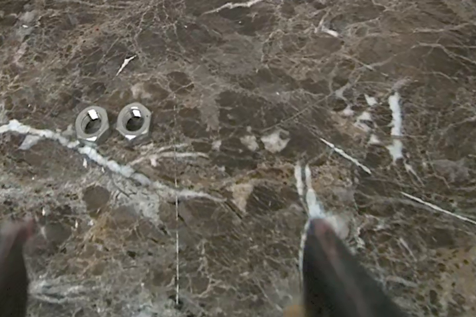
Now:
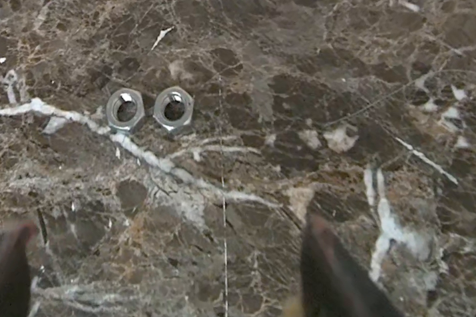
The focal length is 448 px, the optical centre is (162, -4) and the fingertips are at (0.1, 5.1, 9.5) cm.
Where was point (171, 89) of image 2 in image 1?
[131, 105]
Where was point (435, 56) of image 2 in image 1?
[351, 71]
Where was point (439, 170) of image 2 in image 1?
[355, 163]
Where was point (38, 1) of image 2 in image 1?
[18, 38]
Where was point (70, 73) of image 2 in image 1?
[45, 97]
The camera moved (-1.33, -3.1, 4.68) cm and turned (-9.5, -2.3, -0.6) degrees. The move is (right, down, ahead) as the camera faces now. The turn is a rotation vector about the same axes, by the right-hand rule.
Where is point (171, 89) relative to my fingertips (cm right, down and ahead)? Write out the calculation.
Match in image 1: (131, 105)
Lens distortion: small
With the camera's turn undone = (131, 105) rotated by (9.5, 2.3, 0.6) degrees = (149, 28)
Disparity in y = 28 - 89 = -61 px
Pixels from centre = 28 - (-4) = 32 px
Depth = (focal length * move down - pixels from centre * move ahead) / disparity = (448 * (-3.1) - 32 * 4.68) / (-61) = (-1388.8 - 149.76) / (-61) = -1538.56 / (-61) = 25.2 cm
Right of the camera: about 0.5 cm
Down from the camera: about 4.8 cm
Offset = (right, down, depth) - fingertips = (0.5, 4.8, 25.2) - (0.1, 5.1, 9.5) = (0.4, -0.3, 15.7) cm
Between the fingers? no
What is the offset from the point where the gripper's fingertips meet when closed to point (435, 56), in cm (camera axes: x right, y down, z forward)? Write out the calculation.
Match in image 1: (351, 71)
Lens distortion: small
With the camera's turn undone = (351, 71) rotated by (9.5, 2.3, 0.6) degrees = (369, -1)
Disparity in x = 369 - 435 = -66 px
Pixels from centre = 369 - 162 = 207 px
Depth = (focal length * move right - pixels from centre * move ahead) / disparity = (448 * (-1.33) - 207 * 4.68) / (-66) = (-595.84 - 968.76) / (-66) = -1564.6 / (-66) = 23.7 cm
Right of the camera: about 14.5 cm
Down from the camera: about 2.9 cm
Offset = (right, down, depth) - fingertips = (14.5, 2.9, 23.7) - (0.1, 5.1, 9.5) = (14.4, -2.2, 14.2) cm
Between the fingers? no
